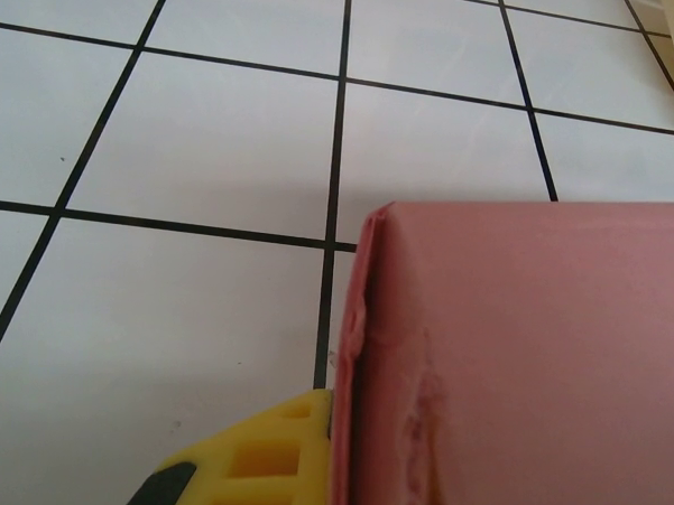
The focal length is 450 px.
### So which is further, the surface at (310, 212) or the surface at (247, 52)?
The surface at (247, 52)

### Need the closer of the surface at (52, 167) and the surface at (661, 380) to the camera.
The surface at (661, 380)

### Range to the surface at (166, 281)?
Around 15.2 centimetres

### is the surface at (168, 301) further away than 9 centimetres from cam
Yes

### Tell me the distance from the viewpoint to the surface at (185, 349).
Around 14.1 centimetres

